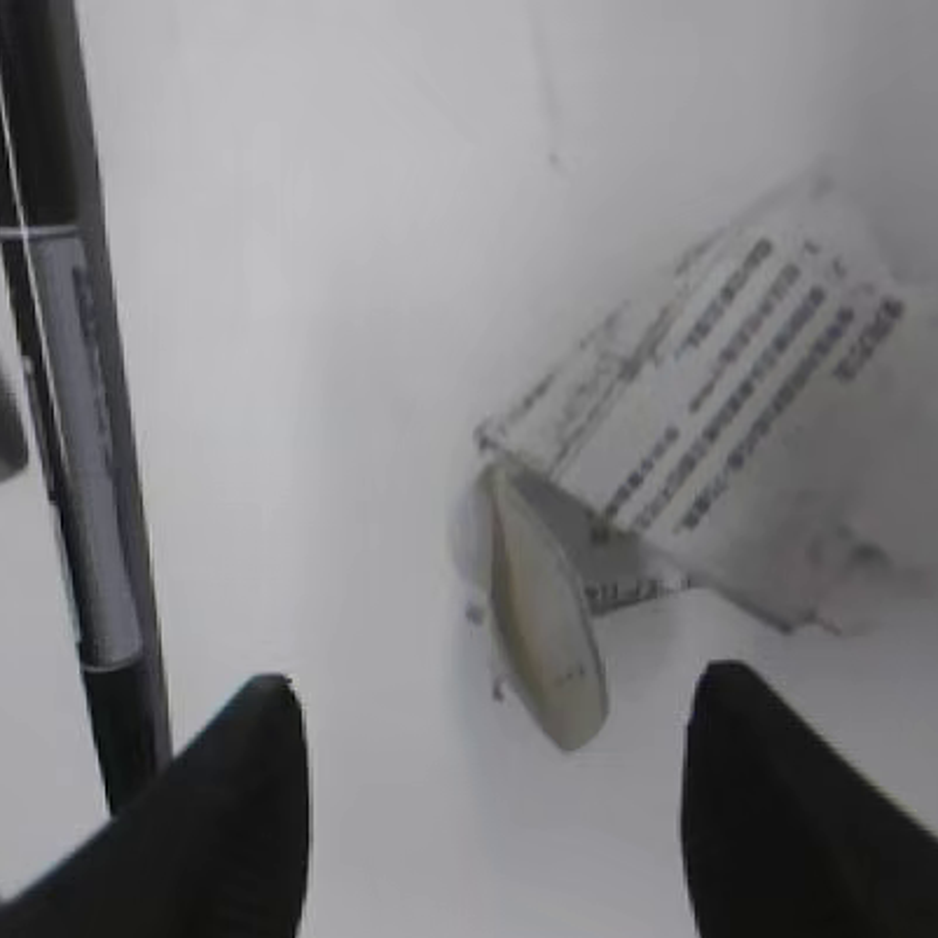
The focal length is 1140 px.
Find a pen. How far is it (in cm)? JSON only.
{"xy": [15, 47], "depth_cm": 13.9}
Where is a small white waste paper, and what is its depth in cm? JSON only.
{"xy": [803, 433], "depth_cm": 15.9}
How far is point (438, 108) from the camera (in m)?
0.147
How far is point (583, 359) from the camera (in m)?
0.157
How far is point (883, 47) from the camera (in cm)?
14.2
